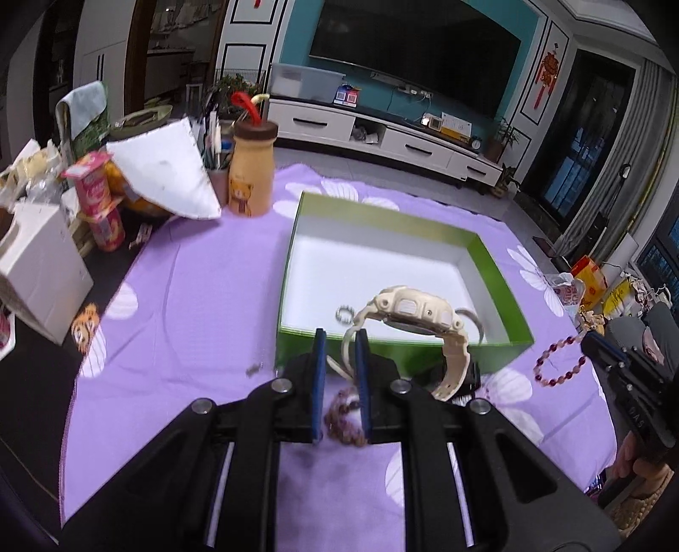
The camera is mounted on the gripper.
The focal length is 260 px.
- Camera distance of the spot at (520,166)? Tell me briefly.
- It's roughly 218.2 cm from the lens.
- Give me the range from the camera to the spot at (187,372). Tell me briefly.
- About 19.7 cm.
- The spot at (339,377) is how far from the camera? Tell me briefly.
- The camera is 23.7 cm from the spot at (339,377).
- which one is more distant the spot at (546,283) or the spot at (196,365)
Tell me briefly.
- The spot at (546,283), I'd say.
- What distance separates the spot at (446,119) from the camera? Tell me briefly.
- 185.6 cm or so.
- Now find how far the spot at (546,283) is from the spot at (446,119). Tell me briefly.
- Around 196.0 cm, point to point.
